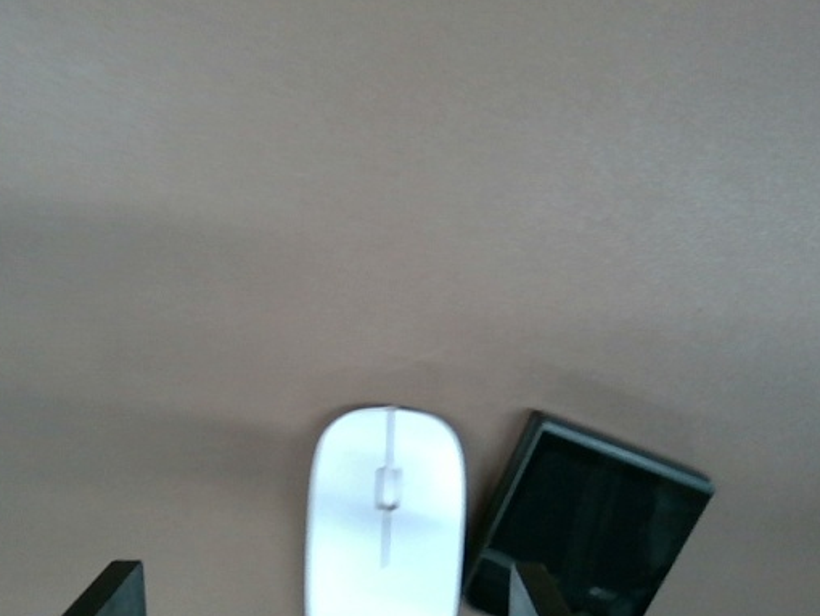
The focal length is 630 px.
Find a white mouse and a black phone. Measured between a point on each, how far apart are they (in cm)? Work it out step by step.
White mouse: at (388, 467), depth ≈ 22.3 cm
Black phone: at (592, 507), depth ≈ 23.7 cm
Difference across the image ≈ 8.0 cm
Depth difference = 23.7 − 22.3 = 1.4 cm
Distance = √(difference across the image² + depth difference²) = √(8.0² + 1.4²) = 8.1 cm
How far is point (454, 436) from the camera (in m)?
0.229
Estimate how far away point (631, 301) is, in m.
0.230
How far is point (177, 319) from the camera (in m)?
0.234
